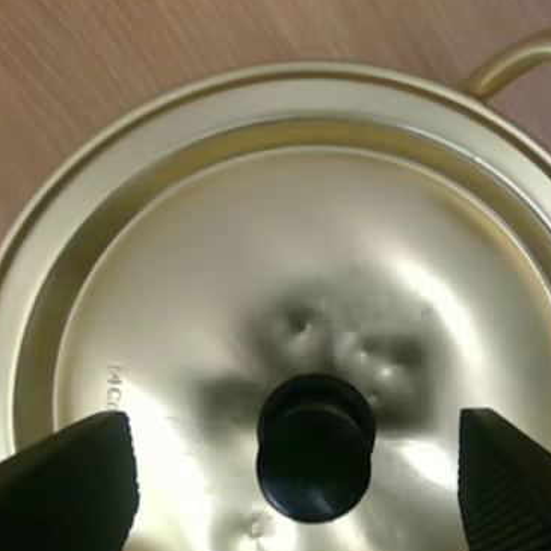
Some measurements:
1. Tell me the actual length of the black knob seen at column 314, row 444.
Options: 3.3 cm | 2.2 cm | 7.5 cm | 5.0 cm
3.3 cm
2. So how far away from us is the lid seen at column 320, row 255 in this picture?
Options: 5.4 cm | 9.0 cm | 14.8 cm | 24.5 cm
14.8 cm
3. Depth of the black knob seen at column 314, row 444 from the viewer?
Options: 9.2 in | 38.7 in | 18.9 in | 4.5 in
4.5 in
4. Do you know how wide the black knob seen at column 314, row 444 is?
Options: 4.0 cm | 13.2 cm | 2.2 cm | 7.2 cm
2.2 cm
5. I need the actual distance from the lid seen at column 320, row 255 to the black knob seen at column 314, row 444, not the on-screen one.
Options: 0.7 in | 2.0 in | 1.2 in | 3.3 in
2.0 in
